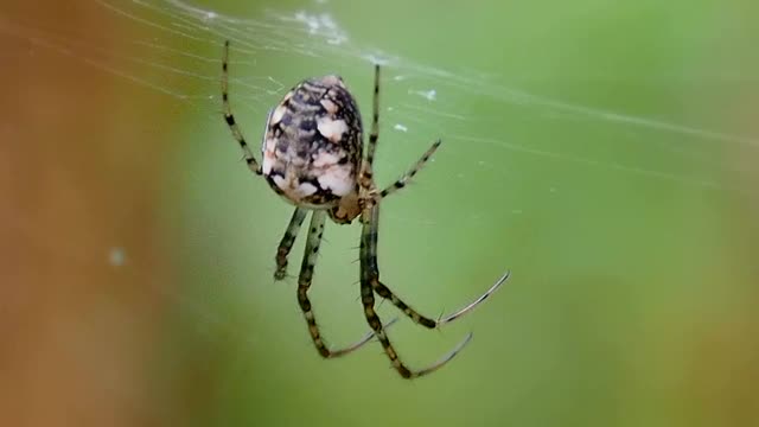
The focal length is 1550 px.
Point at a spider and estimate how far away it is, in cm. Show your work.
Position in the image: (336, 195)
Edges: (227, 40), (414, 377)
Size in pixels = √((414 - 227)² + (377 - 40)²) = 385 px
True size ≈ 1.3 cm
Distance from the camera = focal length · true size / size in pixels = 1550 · 1.3 / 385 = 5.2 cm
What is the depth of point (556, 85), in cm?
7.1
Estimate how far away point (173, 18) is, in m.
0.06
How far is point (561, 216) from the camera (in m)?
0.07
